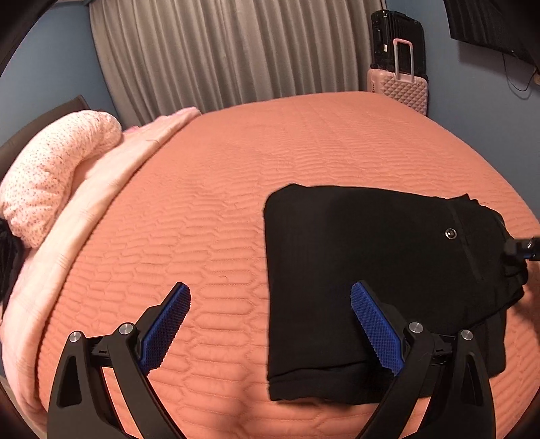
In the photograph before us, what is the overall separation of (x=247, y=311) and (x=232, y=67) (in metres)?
1.633

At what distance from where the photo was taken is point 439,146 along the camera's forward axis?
42.9 centimetres

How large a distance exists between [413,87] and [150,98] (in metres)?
2.101

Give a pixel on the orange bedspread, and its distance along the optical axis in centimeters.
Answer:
[236,169], 44.9 centimeters

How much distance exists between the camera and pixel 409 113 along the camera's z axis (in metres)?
0.653

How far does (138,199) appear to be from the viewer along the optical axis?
1.478ft

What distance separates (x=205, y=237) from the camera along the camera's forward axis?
0.305 m

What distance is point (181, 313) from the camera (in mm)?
97

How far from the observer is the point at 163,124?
88.6cm

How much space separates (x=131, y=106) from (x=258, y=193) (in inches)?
79.49

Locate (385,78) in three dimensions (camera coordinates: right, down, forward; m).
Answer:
(0.746, -0.979, 0.954)

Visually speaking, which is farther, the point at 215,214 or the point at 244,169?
the point at 244,169

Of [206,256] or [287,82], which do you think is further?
[287,82]

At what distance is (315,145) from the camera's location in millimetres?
479

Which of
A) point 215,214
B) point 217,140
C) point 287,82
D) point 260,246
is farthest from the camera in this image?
point 287,82

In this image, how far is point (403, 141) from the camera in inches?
17.93

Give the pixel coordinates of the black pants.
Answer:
(371,270)

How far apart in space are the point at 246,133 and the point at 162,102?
1.390 meters

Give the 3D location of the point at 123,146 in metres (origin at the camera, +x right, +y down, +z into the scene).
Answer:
(-0.704, -0.386, 0.752)
